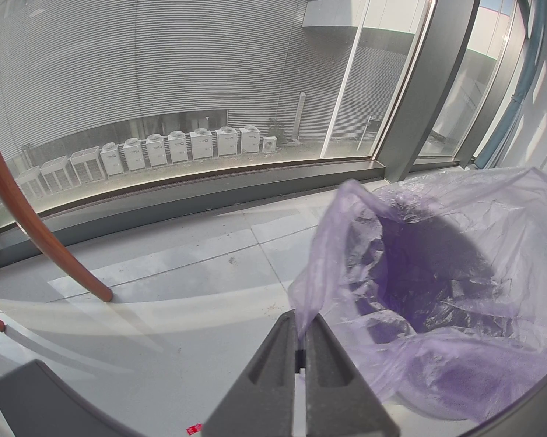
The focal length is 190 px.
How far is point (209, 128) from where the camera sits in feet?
1.336

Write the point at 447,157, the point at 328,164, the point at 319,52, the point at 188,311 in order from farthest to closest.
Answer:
the point at 447,157 → the point at 328,164 → the point at 319,52 → the point at 188,311

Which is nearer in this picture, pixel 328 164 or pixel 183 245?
pixel 183 245

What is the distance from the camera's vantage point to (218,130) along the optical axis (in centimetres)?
41.9

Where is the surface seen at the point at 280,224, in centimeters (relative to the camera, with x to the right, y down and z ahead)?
(1.8, 1.6, 46.5)

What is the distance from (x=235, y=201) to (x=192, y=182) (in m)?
0.118

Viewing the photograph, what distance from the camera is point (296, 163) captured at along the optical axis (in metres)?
0.584

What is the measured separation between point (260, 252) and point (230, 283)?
9.3cm

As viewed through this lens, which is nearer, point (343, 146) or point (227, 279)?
point (227, 279)

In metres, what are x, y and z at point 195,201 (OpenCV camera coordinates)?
(-0.177, -0.038, 0.418)

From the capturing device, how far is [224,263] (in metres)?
0.365

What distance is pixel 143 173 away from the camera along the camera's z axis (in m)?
0.397

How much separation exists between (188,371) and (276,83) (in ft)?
1.907

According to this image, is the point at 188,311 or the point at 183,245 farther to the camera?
the point at 183,245

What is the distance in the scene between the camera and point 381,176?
0.726 meters

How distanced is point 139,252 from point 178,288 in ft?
0.397

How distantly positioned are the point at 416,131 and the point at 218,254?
2.530 feet

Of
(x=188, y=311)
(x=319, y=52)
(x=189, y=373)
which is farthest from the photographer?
(x=319, y=52)

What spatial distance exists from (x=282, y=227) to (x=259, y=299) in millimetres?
189

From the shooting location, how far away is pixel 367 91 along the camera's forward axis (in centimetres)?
51.2

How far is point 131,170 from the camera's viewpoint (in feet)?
1.234

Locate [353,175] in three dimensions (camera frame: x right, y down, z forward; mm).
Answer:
(290, -158, 648)

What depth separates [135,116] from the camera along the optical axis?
310 mm
